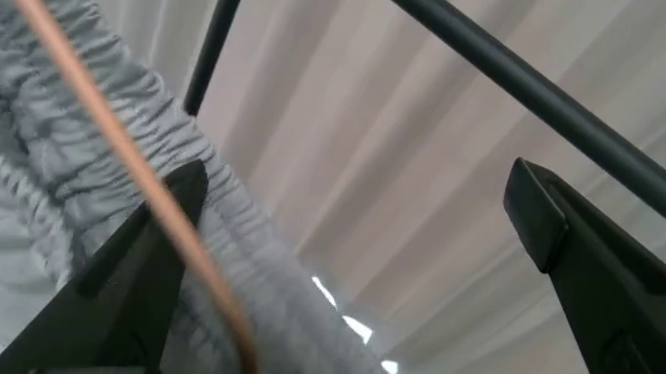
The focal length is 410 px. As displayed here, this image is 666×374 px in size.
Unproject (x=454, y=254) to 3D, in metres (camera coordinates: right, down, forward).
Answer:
(0.309, 0.171, 1.049)

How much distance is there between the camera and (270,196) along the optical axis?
4.358 ft

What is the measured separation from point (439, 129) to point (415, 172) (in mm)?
128

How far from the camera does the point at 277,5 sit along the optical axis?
1.08 metres

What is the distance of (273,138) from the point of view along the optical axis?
4.138 feet

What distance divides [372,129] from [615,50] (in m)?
0.53

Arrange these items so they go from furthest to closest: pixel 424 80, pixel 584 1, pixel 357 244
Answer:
pixel 357 244
pixel 424 80
pixel 584 1

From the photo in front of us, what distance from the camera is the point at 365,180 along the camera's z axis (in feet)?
3.63

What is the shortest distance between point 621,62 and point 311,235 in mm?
888

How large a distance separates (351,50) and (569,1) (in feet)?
1.54

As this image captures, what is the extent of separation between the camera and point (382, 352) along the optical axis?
1.26 m

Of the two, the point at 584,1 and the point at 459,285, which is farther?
the point at 459,285

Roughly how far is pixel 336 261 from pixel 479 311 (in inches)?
17.19

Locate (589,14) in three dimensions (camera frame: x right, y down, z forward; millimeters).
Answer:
(459, -309, 724)

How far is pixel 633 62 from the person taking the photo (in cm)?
71.4

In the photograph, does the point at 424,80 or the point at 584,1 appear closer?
the point at 584,1

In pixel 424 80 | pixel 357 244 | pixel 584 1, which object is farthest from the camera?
pixel 357 244

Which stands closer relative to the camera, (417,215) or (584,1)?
(584,1)

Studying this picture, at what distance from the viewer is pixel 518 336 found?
3.361 ft

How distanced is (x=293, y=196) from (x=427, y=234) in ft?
1.43

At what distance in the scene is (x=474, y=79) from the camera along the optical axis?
868mm

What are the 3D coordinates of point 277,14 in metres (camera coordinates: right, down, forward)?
(-0.151, -0.466, 1.085)

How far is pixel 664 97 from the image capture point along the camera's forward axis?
710 millimetres
